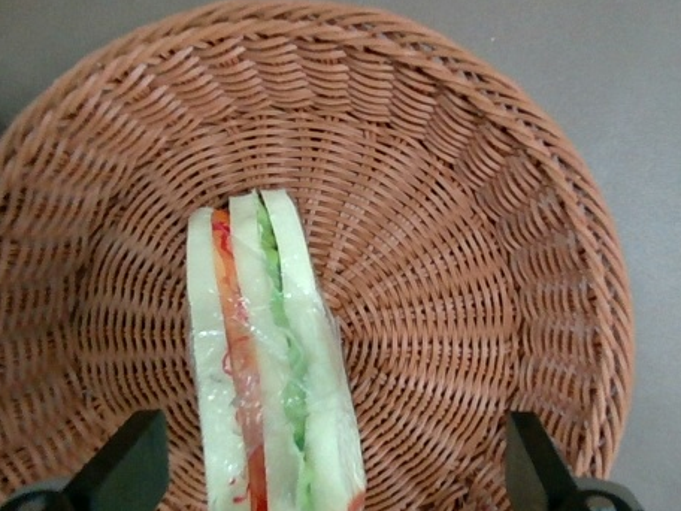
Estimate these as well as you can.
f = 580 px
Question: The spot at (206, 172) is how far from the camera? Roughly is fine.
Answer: approximately 11 in

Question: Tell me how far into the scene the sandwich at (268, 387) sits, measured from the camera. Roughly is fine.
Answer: approximately 8 in

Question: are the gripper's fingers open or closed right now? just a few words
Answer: open, spread wide apart

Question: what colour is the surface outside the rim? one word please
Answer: grey

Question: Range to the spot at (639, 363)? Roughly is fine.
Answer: approximately 12 in

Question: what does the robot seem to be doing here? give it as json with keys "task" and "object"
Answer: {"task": "picking up from or placing into a wicker basket", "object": "wrapped sandwich"}

